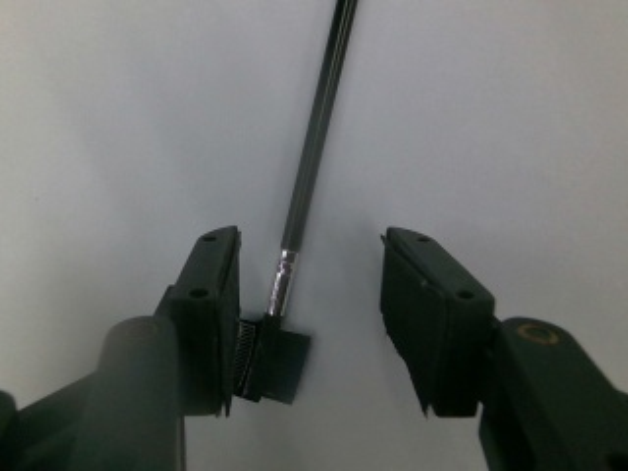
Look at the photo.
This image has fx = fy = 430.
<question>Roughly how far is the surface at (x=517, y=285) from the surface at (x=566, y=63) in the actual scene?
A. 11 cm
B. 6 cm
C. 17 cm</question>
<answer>B.</answer>
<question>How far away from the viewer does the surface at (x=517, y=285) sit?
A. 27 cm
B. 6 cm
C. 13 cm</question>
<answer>C.</answer>
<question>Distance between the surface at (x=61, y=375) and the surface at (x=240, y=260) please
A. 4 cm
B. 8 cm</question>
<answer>B.</answer>
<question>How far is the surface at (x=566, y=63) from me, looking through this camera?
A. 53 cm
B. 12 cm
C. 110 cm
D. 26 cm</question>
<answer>B.</answer>
